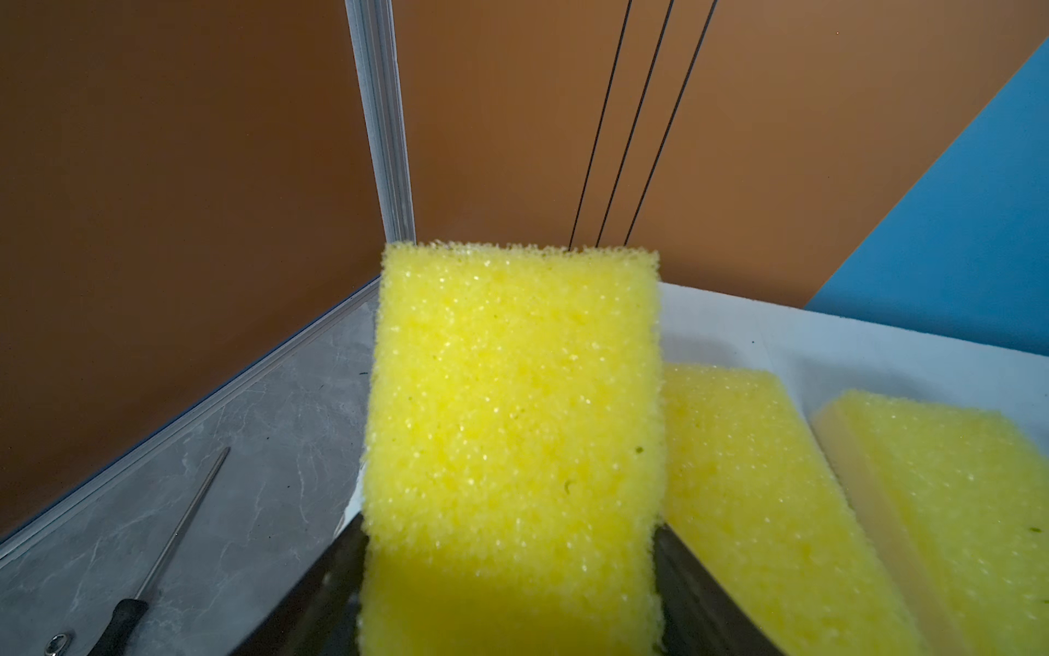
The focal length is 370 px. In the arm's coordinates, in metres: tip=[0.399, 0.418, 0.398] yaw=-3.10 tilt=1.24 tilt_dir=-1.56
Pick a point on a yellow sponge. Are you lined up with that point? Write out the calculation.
Yellow sponge: at (514, 398)
Where the gripper would land if lowered straight down: (516, 531)
Offset right in the image ≈ -0.003 m
Offset up in the image ≈ 0.014 m
Image right, in the arm's axes = (cos(yaw), sin(yaw)) = (cos(-3.10), sin(-3.10)) = (-0.999, -0.042)
Image up, in the arm's axes = (-sin(yaw), cos(yaw)) = (0.042, -0.999)
Move = offset right * image right + offset up * image up = -0.003 * (-0.999, -0.042) + 0.014 * (0.042, -0.999) = (0.004, -0.014) m
New position = tip + move = (0.399, 0.418) + (0.004, -0.014) = (0.403, 0.404) m
Length of the move = sqrt(0.004^2 + (-0.014)^2) = 0.015 m
Lined up (within 0.02 m)? 0.015 < 0.02, so yes
